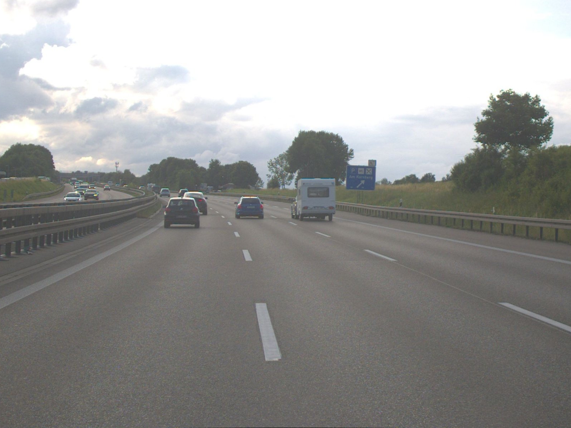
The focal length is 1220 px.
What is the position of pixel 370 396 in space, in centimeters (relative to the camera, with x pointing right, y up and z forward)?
(64, -136, 921)

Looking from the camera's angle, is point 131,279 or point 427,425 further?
point 131,279

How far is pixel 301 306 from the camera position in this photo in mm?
16480

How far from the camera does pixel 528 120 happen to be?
77.2m

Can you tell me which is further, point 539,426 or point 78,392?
point 78,392

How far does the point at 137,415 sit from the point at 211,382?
157 centimetres

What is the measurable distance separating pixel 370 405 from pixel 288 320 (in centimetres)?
596

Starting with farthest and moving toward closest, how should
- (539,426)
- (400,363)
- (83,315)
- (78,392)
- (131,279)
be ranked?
1. (131,279)
2. (83,315)
3. (400,363)
4. (78,392)
5. (539,426)

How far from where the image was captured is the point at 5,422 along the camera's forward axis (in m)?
8.15

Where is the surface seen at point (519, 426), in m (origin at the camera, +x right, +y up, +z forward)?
(1.54, -1.39, 8.07)

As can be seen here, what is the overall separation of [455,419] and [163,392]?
232cm

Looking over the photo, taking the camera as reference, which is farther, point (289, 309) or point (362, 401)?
point (289, 309)

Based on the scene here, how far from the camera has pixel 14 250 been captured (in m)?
29.3

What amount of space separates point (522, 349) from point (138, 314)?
17.1 ft

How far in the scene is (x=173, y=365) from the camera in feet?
35.5

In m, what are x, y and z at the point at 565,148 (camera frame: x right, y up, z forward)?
(16.64, 3.87, 72.56)

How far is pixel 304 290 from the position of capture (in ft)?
62.8

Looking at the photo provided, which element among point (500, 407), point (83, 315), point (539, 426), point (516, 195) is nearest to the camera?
point (539, 426)

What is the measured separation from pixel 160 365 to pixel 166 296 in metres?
7.32

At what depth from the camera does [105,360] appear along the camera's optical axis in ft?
36.7

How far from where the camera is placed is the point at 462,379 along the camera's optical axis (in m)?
10.2

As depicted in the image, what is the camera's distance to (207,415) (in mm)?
8445

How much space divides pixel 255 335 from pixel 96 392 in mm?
4130
